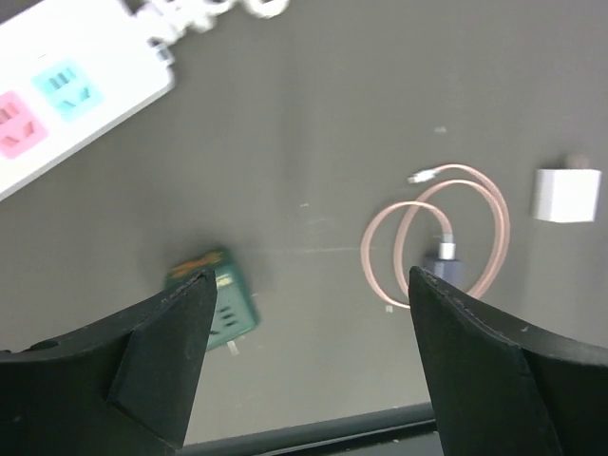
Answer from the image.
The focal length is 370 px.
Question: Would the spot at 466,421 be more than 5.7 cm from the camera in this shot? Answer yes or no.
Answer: Yes

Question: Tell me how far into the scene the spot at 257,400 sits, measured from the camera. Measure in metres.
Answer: The camera is 0.356 m from the spot at 257,400.

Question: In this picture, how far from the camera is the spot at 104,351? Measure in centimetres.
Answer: Roughly 7.2 cm.

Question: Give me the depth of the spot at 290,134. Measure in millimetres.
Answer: The spot at 290,134 sits about 320 mm away.

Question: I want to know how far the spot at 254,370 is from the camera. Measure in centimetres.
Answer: I'd estimate 34.9 cm.

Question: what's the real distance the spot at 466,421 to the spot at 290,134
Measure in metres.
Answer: Best guess: 0.269 m.

